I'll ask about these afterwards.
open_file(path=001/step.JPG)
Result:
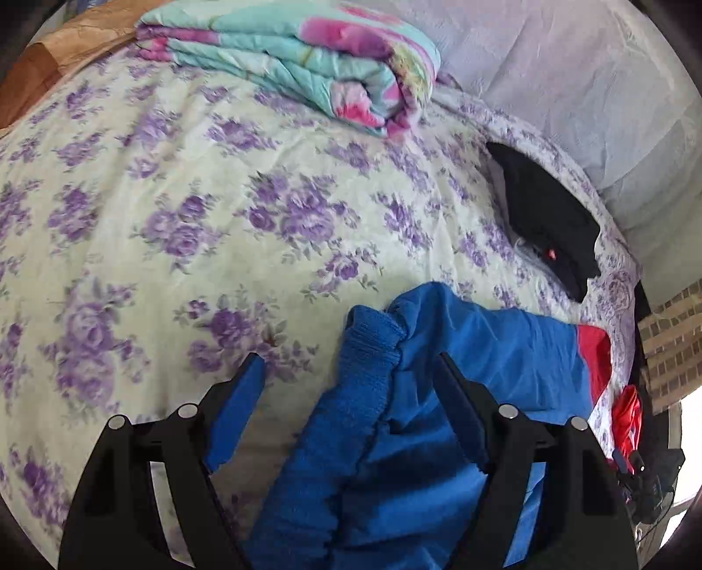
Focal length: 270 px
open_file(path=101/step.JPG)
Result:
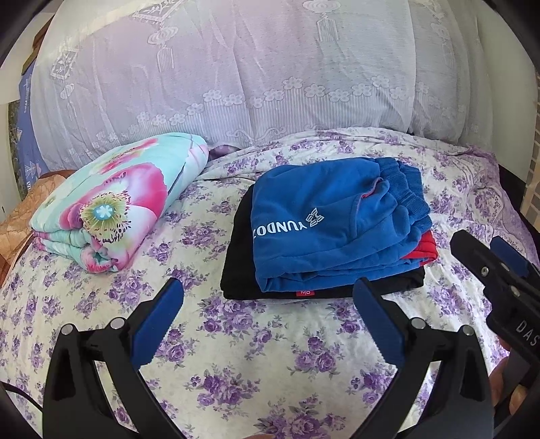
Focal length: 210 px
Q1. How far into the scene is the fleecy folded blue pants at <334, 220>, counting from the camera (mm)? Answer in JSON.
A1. {"value_mm": 209}

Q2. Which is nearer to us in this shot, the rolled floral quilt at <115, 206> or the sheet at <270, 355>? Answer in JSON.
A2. {"value": "sheet"}

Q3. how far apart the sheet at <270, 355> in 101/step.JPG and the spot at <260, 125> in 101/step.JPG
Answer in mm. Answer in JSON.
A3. {"value_mm": 531}

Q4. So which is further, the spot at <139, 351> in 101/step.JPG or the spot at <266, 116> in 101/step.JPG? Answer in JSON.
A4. {"value": "spot at <266, 116> in 101/step.JPG"}

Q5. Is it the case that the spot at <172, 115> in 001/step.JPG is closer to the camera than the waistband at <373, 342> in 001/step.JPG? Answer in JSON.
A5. {"value": false}

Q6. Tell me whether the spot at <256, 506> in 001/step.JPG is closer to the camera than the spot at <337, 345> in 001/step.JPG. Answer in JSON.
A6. {"value": true}

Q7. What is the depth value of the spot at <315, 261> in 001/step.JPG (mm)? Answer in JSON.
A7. {"value_mm": 159}

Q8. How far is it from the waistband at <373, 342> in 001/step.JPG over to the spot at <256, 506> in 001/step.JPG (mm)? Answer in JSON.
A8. {"value_mm": 101}

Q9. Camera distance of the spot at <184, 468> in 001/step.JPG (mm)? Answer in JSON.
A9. {"value_mm": 47}

